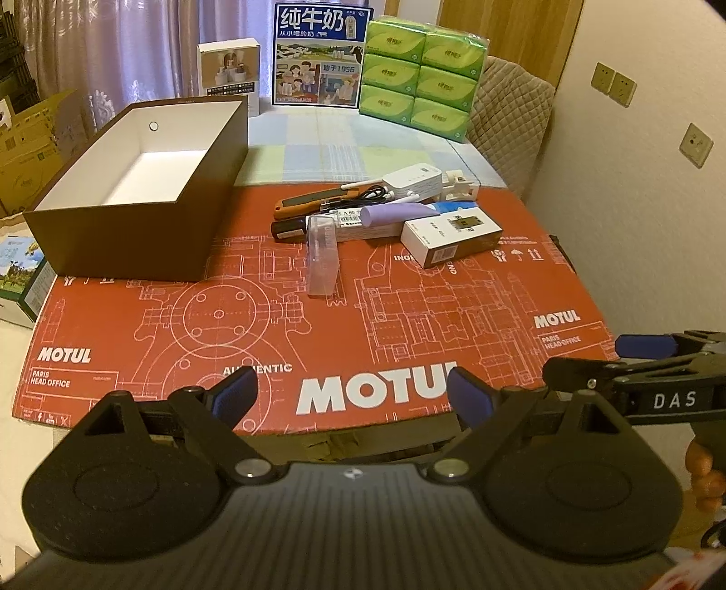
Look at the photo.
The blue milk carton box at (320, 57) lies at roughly 679 millimetres from the camera.
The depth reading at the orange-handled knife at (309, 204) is 482 millimetres.
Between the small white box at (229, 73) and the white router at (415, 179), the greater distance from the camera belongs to the small white box.
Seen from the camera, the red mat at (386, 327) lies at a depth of 372 millimetres.
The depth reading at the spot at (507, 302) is 416 millimetres.
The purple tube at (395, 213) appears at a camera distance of 437 millimetres.
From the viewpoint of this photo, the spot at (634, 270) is 728 millimetres away.
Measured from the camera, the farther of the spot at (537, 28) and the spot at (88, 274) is the spot at (537, 28).
